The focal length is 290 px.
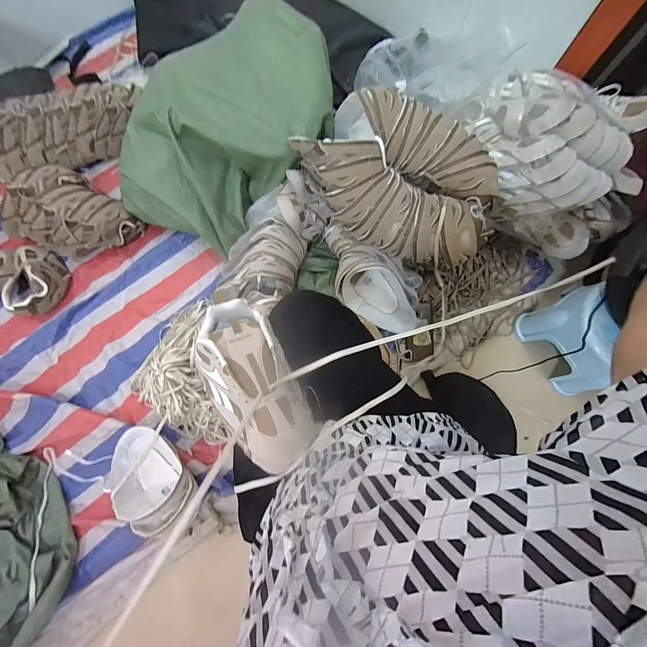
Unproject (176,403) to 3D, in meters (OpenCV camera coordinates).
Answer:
(-0.363, 0.197, 0.717)

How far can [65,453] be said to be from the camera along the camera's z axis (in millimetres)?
800

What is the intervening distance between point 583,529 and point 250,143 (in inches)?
35.01

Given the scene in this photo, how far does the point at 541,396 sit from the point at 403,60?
1.178 metres

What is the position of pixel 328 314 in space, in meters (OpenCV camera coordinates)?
(0.009, -0.015, 0.522)

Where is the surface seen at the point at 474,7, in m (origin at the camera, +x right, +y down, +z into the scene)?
(0.436, -0.914, 0.837)

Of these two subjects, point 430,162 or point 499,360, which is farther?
point 499,360

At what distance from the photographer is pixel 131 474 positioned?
73.3cm

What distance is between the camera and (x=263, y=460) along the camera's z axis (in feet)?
1.327

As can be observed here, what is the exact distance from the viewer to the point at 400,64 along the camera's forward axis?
996 millimetres

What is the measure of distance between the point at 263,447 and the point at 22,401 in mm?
875

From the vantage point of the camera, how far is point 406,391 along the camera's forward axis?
80.7cm

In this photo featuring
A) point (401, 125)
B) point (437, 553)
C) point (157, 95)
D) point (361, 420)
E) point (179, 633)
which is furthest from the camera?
point (179, 633)

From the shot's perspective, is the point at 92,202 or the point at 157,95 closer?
the point at 157,95

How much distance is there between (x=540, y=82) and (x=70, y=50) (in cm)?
162.5

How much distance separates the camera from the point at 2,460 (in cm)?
74.8

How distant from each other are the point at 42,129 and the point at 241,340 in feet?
3.625

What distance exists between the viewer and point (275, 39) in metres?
0.701

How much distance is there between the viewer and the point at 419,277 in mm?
844

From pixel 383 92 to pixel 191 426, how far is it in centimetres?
93.2

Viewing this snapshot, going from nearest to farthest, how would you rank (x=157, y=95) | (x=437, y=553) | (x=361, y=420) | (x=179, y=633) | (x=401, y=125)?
(x=437, y=553), (x=361, y=420), (x=401, y=125), (x=157, y=95), (x=179, y=633)

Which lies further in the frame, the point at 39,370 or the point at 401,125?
the point at 39,370

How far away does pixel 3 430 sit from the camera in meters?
0.823
